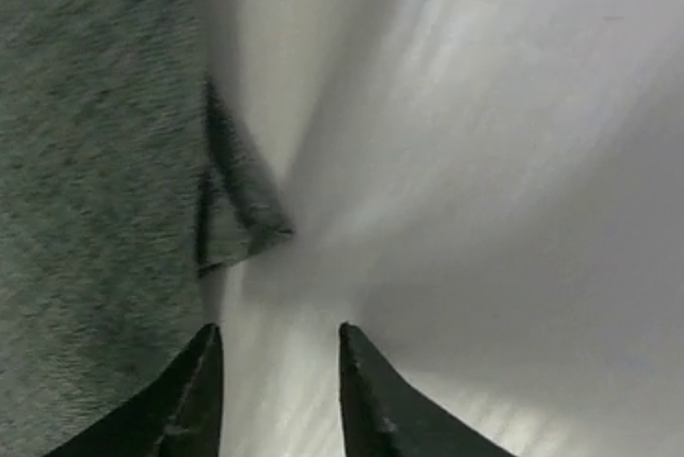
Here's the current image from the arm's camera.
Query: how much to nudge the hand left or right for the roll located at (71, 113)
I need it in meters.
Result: From here, 0.039 meters left.
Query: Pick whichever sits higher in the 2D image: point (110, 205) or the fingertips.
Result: In the 2D image, point (110, 205) appears higher than the fingertips.
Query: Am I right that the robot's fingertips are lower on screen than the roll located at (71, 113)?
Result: Yes.
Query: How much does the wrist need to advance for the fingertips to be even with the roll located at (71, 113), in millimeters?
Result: I'd say 24 millimeters.
